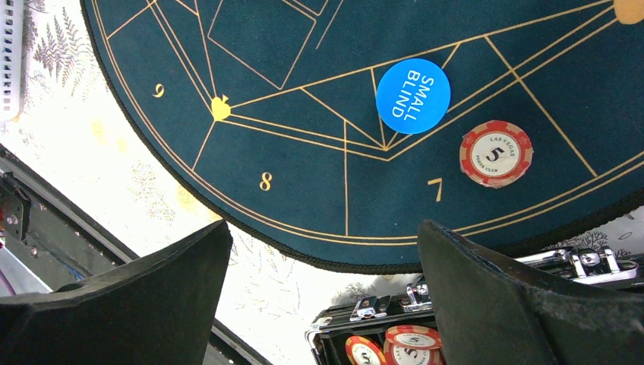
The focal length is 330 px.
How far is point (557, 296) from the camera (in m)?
0.062
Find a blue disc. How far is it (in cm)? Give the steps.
Position in the image: (415, 93)
Edge pixels: (413, 58), (413, 133)
Apparent size = 133 - 58 = 75 px
Actual size ≈ 5.0 cm
Distance from the camera = focal length · actual size / apparent size = 330 · 5.0 / 75 = 22.0 cm
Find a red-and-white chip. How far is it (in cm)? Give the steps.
Position in the image: (495, 155)
Edge pixels: (490, 186), (501, 121)
Apparent size = √((501 - 490)² + (186 - 121)²) = 66 px
Actual size ≈ 4.0 cm
Distance from the camera = focal length · actual size / apparent size = 330 · 4.0 / 66 = 20.0 cm
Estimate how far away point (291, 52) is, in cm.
26.0
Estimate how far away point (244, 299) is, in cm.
33.4
